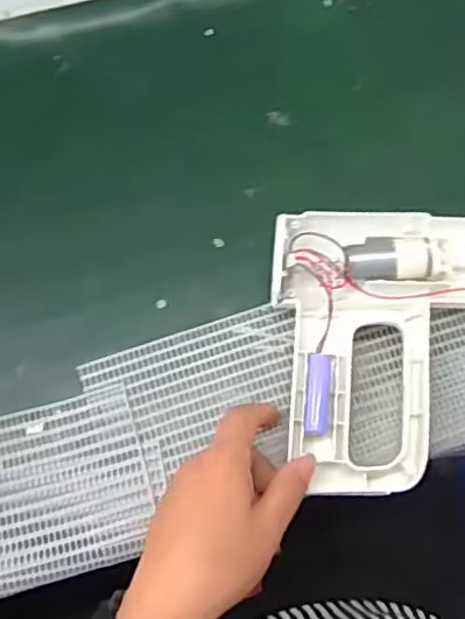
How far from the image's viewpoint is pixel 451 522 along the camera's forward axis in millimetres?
532

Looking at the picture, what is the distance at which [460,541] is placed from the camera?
20.74 inches

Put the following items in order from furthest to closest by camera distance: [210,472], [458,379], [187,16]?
[187,16]
[458,379]
[210,472]

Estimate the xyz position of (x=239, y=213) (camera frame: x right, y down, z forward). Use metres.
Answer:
(0.005, -0.070, 0.483)

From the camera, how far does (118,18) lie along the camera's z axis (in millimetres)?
509

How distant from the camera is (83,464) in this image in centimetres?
43.5

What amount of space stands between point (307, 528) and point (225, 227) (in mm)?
256

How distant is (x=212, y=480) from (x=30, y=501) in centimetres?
14.8

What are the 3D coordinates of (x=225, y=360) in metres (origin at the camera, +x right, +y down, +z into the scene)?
(-0.004, 0.035, 0.454)

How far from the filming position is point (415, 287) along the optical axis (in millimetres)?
437

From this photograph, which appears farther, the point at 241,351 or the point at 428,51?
the point at 428,51

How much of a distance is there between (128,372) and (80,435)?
2.01 inches

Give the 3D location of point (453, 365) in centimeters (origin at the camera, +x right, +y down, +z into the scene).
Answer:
(15.0, 3.8, 44.4)

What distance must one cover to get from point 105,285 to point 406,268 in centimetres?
20.6

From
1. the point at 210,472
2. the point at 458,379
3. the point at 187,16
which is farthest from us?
the point at 187,16

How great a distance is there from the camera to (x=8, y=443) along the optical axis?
43.8 cm

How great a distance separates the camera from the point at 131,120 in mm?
486

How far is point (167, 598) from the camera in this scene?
0.322m

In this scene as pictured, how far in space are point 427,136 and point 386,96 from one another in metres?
0.047

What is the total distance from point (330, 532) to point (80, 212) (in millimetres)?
322

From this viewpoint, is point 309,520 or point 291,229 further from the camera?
point 309,520

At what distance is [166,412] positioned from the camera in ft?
1.456
